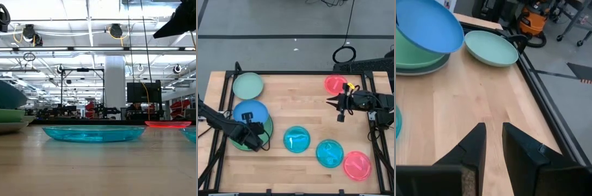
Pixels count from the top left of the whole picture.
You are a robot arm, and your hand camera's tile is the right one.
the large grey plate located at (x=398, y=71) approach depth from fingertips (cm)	30.7
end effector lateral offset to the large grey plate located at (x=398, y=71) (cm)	left by 19.1
